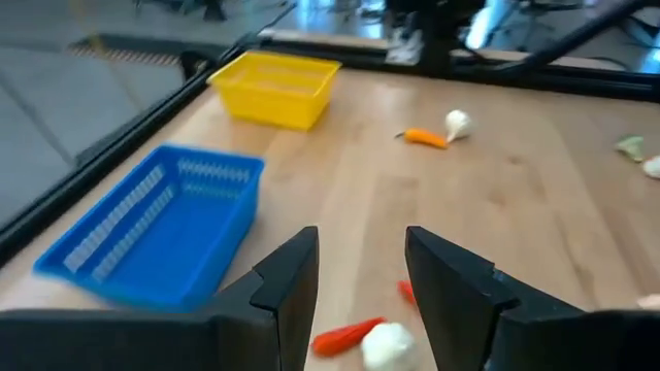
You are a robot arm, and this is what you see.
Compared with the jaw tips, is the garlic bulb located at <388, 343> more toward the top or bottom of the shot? bottom
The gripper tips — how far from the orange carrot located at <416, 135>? 34.6 cm
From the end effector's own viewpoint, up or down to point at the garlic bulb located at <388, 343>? down
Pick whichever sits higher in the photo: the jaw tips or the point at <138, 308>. the jaw tips
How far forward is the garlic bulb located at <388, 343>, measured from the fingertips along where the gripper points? 7.4 cm
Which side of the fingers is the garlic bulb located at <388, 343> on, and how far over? 2.6 cm right
